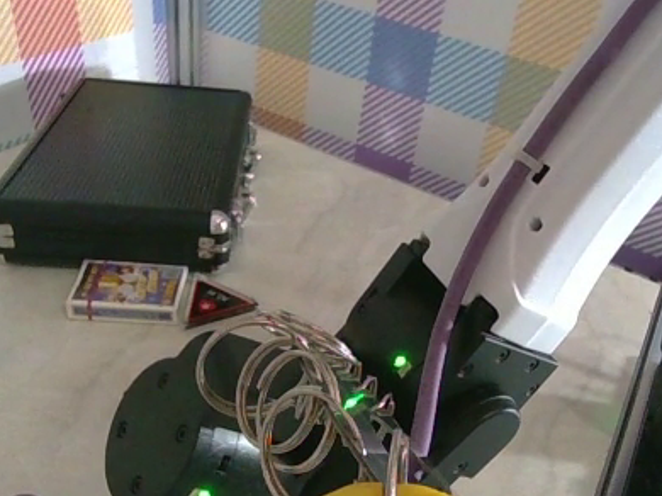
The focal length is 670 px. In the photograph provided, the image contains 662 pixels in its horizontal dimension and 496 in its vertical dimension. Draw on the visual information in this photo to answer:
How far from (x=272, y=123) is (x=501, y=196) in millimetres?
779

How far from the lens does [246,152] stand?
73.2 cm

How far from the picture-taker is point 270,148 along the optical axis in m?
0.863

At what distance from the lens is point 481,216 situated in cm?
26.5

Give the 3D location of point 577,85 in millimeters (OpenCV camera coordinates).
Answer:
(94, -62, 250)

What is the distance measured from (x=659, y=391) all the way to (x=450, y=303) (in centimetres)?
38.1

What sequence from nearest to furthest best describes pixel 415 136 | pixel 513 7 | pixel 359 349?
pixel 359 349, pixel 513 7, pixel 415 136

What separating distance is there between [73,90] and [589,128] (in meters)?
0.665

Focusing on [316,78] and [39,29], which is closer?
[39,29]

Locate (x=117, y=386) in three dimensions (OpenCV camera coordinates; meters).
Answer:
(-0.159, 0.104, 0.508)

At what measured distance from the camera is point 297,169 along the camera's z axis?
0.823 meters

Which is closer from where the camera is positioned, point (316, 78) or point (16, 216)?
point (16, 216)

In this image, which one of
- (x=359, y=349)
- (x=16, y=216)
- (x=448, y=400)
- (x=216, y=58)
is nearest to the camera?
(x=448, y=400)

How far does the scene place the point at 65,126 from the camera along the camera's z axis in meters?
0.699

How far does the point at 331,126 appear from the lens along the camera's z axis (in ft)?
3.116

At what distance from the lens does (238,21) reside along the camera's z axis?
0.958m

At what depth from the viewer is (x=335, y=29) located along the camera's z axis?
0.882 meters

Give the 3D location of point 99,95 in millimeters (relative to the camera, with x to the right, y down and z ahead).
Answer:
(-259, -170, 773)

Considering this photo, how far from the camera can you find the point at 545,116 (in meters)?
0.255

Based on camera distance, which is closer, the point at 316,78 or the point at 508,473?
the point at 508,473

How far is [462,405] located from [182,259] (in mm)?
395

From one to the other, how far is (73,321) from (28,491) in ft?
0.537

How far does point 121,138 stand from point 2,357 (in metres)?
0.260
